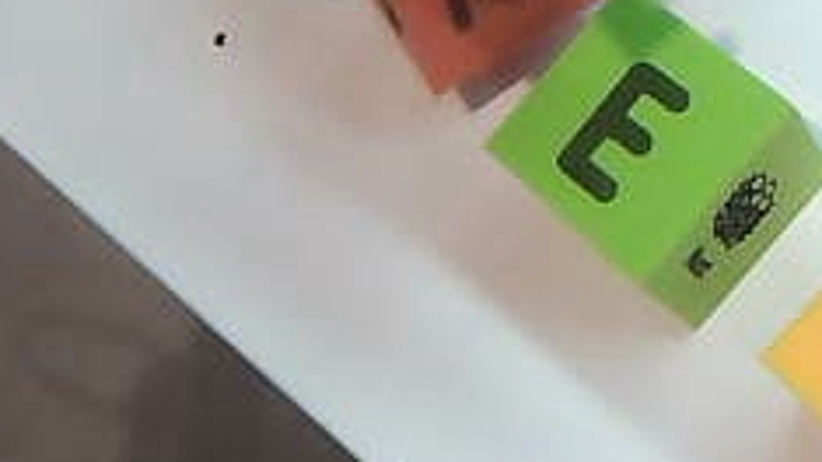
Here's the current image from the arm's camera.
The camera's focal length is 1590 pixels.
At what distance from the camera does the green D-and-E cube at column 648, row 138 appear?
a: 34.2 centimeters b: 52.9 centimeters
a
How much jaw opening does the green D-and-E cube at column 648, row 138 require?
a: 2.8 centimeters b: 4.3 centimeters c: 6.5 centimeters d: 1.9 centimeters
c
